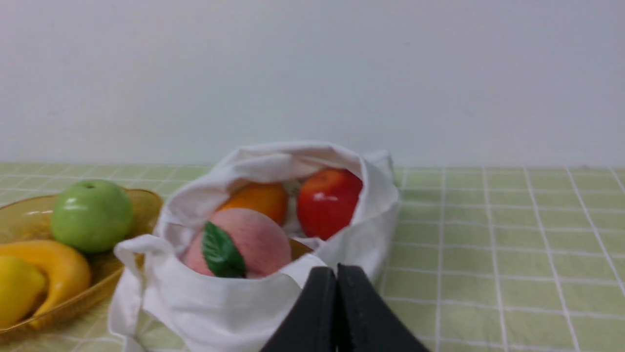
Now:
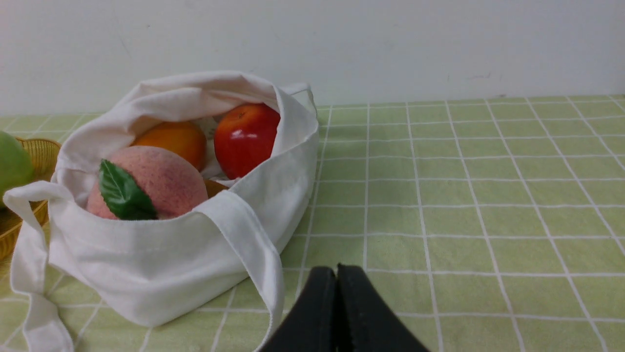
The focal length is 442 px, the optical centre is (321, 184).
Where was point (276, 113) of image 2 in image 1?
[359, 180]
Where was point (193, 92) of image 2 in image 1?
[284, 157]
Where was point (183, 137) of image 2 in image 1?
[270, 196]
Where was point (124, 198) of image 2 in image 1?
[221, 257]
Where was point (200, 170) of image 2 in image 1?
[282, 227]
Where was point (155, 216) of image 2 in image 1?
[244, 273]
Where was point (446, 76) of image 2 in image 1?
[524, 143]
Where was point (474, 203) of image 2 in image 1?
[554, 277]
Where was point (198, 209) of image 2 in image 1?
[284, 271]
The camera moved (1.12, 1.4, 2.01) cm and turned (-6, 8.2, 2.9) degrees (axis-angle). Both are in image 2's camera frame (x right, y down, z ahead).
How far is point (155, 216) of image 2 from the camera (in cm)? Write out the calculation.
Match in image 1: (244, 273)
Lens distortion: small
With the camera's turn undone = (244, 273) rotated by (6, -8.2, -2.9) degrees = (182, 233)
Parallax in x = 182 - 155 = 27 px
Pixels from centre = 182 - 321 = -139 px
Depth = (focal length * move right - pixels from centre * move ahead) / parallax = (442 * 1.12 - (-139) * 2.01) / 27 = (495.04 - (-279.39)) / 27 = 774.43 / 27 = 28.7 cm
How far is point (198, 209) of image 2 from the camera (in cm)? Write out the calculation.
Match in image 1: (284, 271)
Lens distortion: small
With the camera's turn undone = (284, 271) rotated by (6, -8.2, -2.9) degrees = (223, 228)
Parallax in x = 223 - 198 = 25 px
Pixels from centre = 223 - 321 = -98 px
Depth = (focal length * move right - pixels from centre * move ahead) / parallax = (442 * 1.12 - (-98) * 2.01) / 25 = (495.04 - (-196.98)) / 25 = 692.02 / 25 = 27.7 cm
